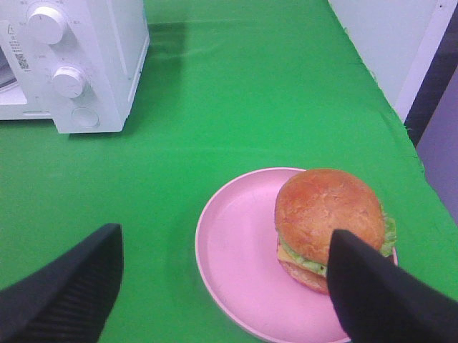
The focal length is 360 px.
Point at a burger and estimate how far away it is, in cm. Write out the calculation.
Pixel: (325, 214)
Edge pixels: (276, 254), (376, 196)
Size in pixels = sqrt((376 - 276)**2 + (254 - 196)**2) = 116 px
Actual size ~ 11.2 cm
Depth = focal length * actual size / size in pixels = 360 * 11.2 / 116 = 34.8 cm
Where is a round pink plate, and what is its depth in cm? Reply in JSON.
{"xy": [235, 249], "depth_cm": 39.3}
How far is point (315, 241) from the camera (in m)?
0.320
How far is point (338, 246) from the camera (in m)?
0.113
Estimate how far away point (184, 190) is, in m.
0.469
